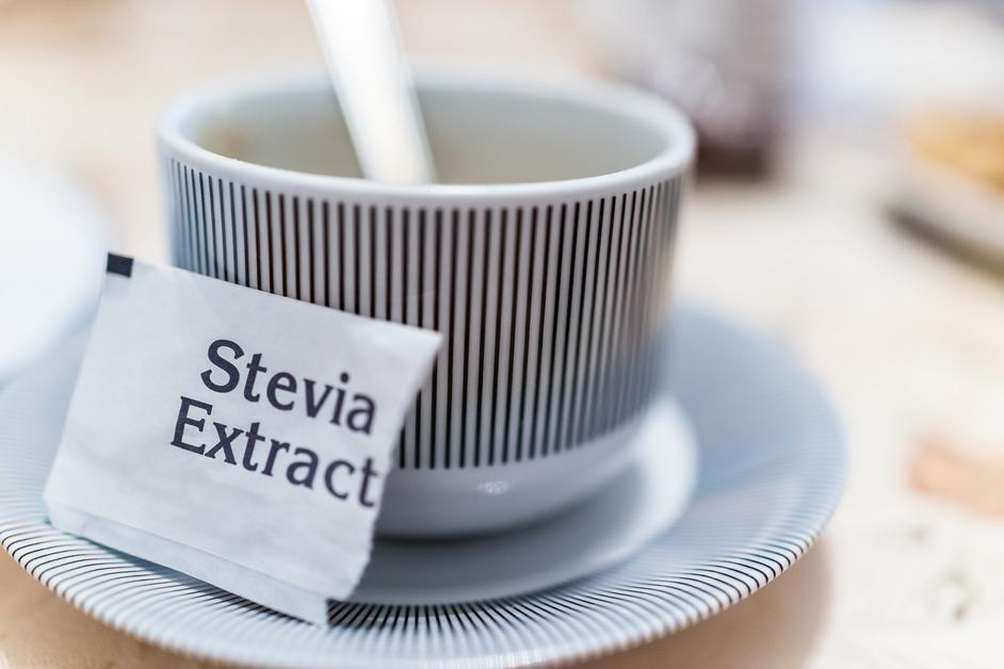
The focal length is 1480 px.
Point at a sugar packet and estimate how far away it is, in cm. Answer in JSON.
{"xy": [233, 435], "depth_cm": 21.6}
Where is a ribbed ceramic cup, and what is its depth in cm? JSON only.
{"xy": [458, 270], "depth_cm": 21.6}
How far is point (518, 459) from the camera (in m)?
0.233
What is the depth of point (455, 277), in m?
0.216
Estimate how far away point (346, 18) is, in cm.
25.2
